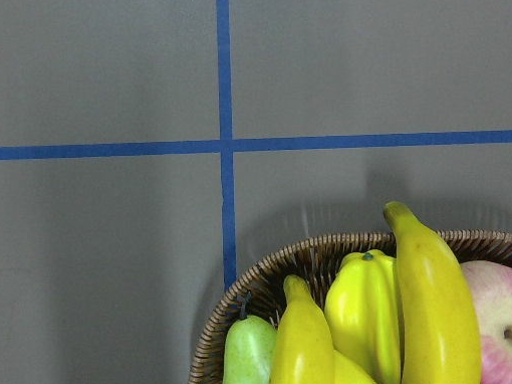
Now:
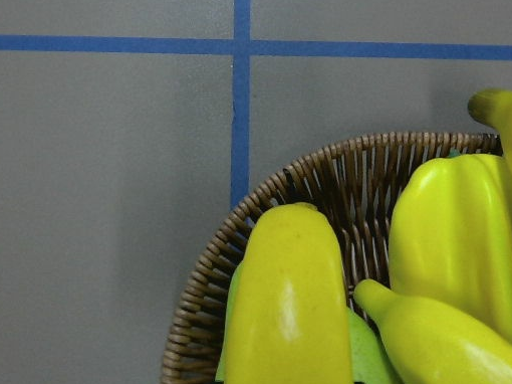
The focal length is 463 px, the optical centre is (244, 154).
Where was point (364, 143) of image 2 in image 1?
[311, 244]
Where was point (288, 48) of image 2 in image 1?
[261, 145]
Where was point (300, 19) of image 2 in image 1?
[270, 119]
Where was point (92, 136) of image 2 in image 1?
[123, 222]
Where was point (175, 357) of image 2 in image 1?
[195, 382]
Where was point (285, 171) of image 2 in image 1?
[258, 267]
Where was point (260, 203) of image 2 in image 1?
[243, 286]
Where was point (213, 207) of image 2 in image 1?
[212, 268]
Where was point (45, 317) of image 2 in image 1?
[108, 345]
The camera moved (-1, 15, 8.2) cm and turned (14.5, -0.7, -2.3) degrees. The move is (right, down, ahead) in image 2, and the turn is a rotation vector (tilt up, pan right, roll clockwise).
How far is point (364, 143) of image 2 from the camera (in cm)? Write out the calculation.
Same point in image 1: (311, 244)
Lens distortion: small
With the camera's turn undone = (311, 244) rotated by (-14.5, 0.7, 2.3) degrees = (317, 378)
Parallax in y = 378 - 143 = 235 px
Pixels from centre = 378 - 154 = 224 px
Depth = (focal length × move down - pixels from centre × move ahead) / parallax = (463 × 15 - 224 × 8.2) / 235 = (6945 - 1836.8) / 235 = 5108.2 / 235 = 21.7 cm
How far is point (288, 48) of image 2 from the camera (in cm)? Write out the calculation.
Same point in image 1: (261, 145)
Lens distortion: small
With the camera's turn undone = (261, 145) rotated by (-14.5, 0.7, 2.3) degrees = (265, 265)
Parallax in y = 265 - 48 = 217 px
Pixels from centre = 265 - 154 = 111 px
Depth = (focal length × move down - pixels from centre × move ahead) / parallax = (463 × 15 - 111 × 8.2) / 217 = (6945 - 910.2) / 217 = 6034.8 / 217 = 27.8 cm
